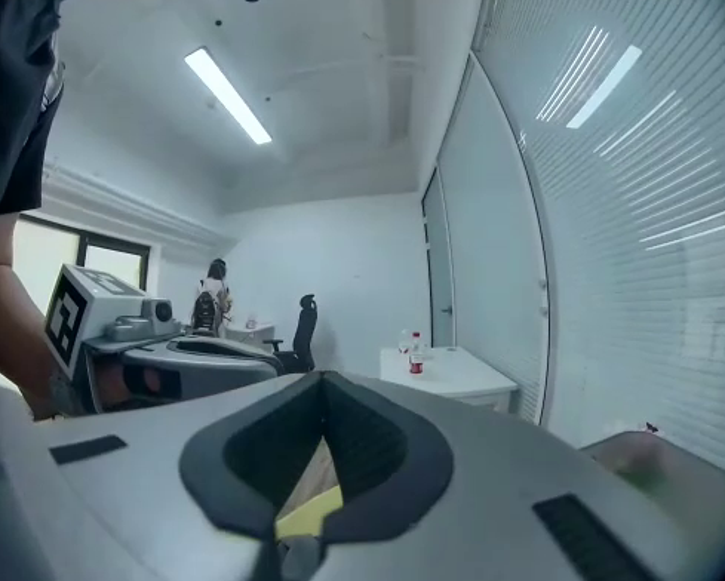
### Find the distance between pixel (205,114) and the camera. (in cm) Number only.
181.9

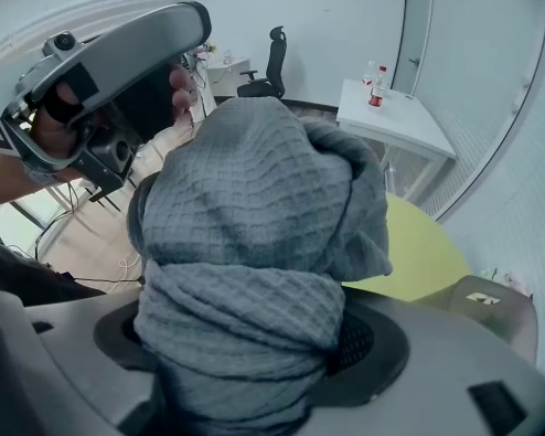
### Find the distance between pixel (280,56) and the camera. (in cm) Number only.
141.3

